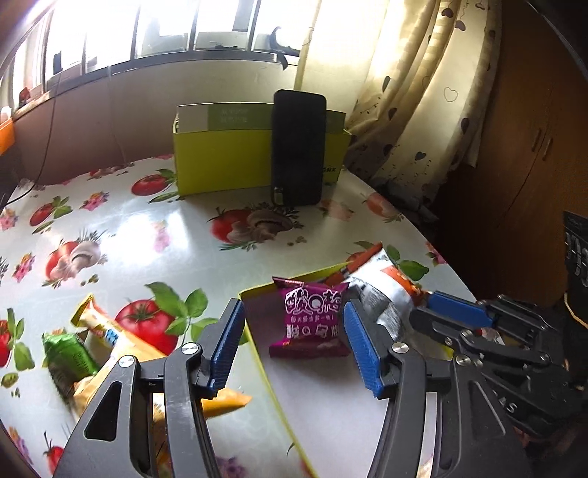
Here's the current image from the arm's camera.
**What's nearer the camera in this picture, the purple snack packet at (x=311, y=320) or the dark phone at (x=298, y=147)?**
purple snack packet

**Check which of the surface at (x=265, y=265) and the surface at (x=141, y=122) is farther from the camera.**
surface at (x=141, y=122)

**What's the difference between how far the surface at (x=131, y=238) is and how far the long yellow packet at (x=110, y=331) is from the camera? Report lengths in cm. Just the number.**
9.6

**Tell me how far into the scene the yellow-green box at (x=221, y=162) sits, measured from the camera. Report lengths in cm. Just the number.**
28.1

